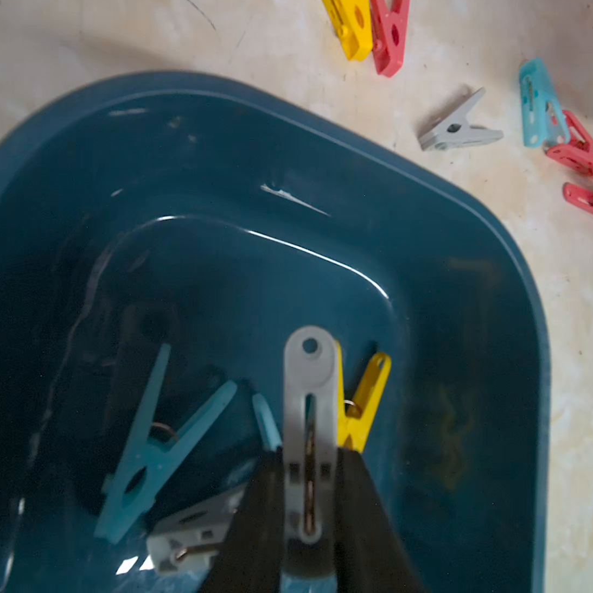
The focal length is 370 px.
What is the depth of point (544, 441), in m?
0.119
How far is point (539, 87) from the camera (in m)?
0.235
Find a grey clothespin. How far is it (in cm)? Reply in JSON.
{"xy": [455, 133], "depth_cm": 19.8}
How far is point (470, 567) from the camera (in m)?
0.125
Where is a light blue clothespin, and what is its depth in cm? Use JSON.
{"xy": [546, 130], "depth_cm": 23.4}
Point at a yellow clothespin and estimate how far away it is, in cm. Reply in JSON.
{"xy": [346, 4], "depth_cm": 17.8}
